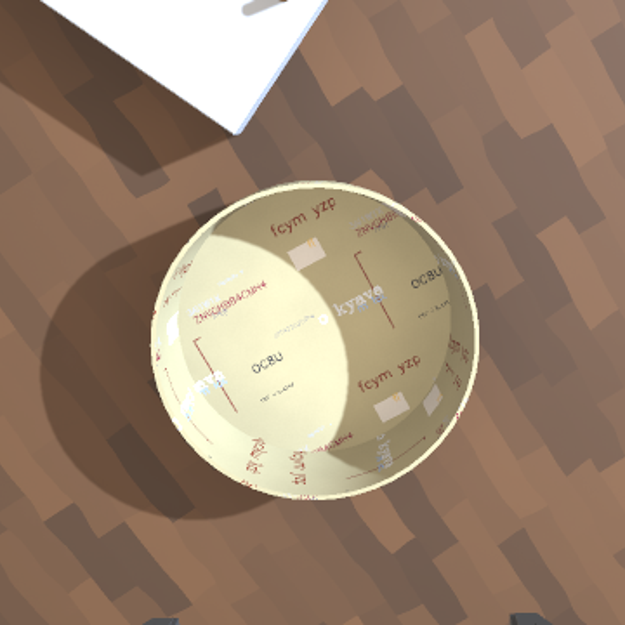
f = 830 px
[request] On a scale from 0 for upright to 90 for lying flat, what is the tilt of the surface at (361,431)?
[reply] ~89 deg
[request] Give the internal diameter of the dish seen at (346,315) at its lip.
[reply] ~11.8 centimetres
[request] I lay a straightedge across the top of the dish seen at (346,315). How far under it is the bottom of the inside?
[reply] ~3.8 centimetres
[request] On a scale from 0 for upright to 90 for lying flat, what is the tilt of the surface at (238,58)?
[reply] ~90 deg
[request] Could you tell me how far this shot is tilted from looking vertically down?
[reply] ~13 deg
